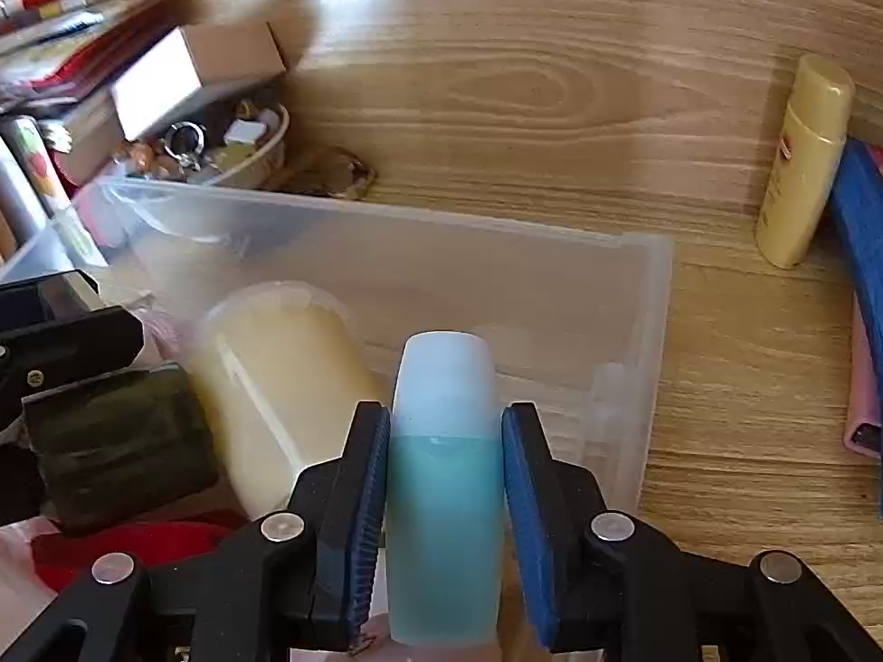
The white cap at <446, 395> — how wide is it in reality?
2.2 centimeters
